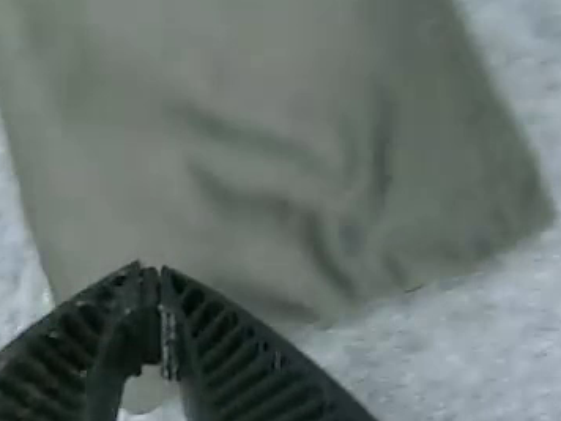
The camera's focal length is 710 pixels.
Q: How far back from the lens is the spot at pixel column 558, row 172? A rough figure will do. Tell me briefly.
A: Looks like 0.29 meters.
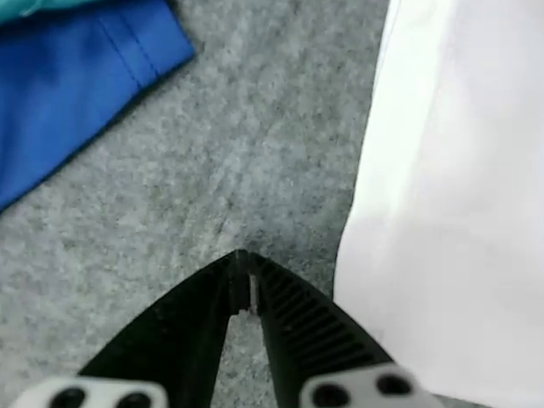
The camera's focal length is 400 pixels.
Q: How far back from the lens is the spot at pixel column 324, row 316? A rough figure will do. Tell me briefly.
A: Looks like 0.10 meters.
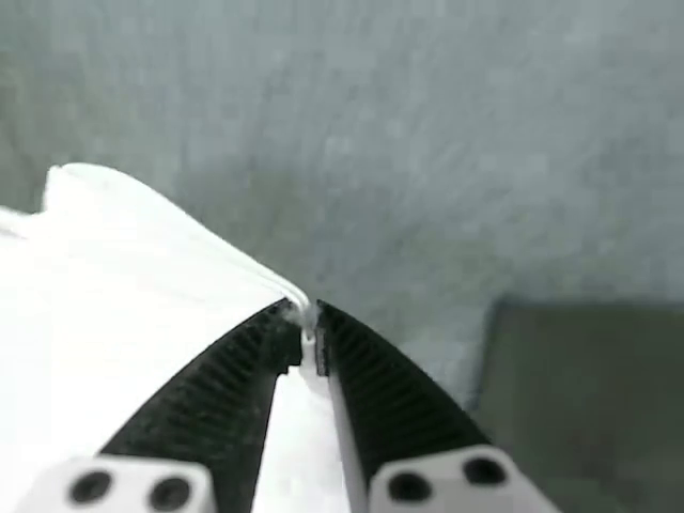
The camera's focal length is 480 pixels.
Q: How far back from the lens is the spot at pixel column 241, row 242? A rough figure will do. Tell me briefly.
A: Looks like 0.22 meters.
